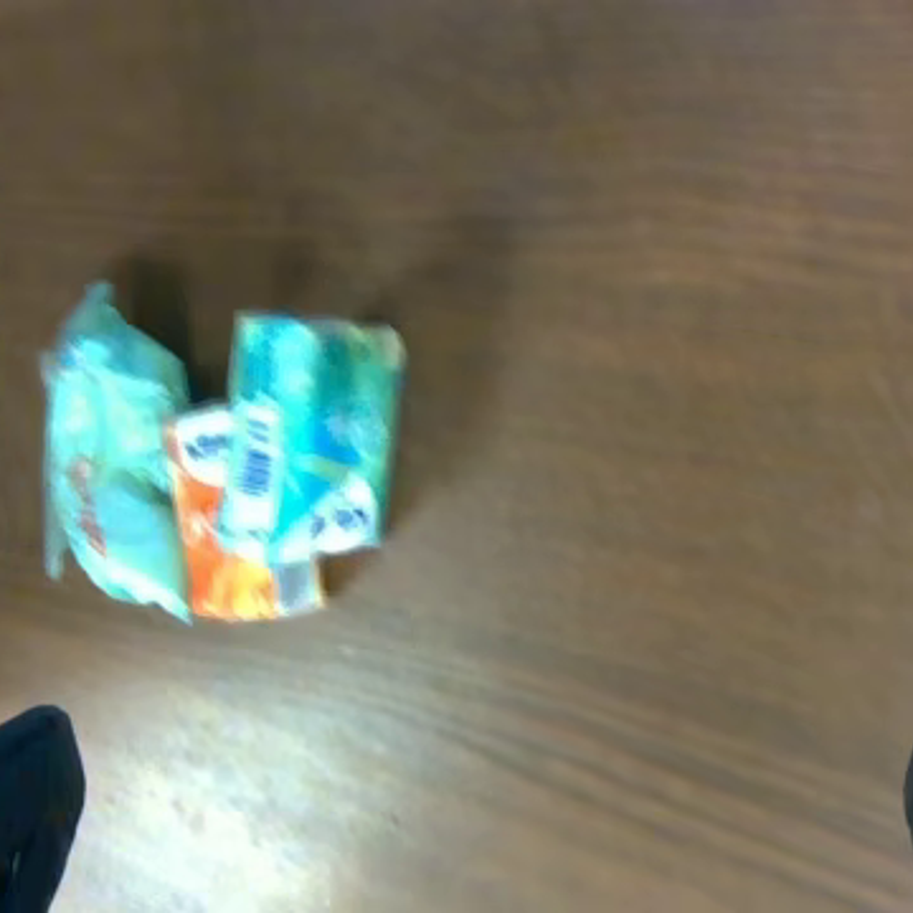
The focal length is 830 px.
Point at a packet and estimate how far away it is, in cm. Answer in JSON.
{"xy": [315, 379], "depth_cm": 24.0}
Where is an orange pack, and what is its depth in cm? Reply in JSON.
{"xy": [242, 592], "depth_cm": 28.7}
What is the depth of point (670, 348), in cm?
23.5
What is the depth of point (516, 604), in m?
0.265
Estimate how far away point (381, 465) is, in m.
0.271
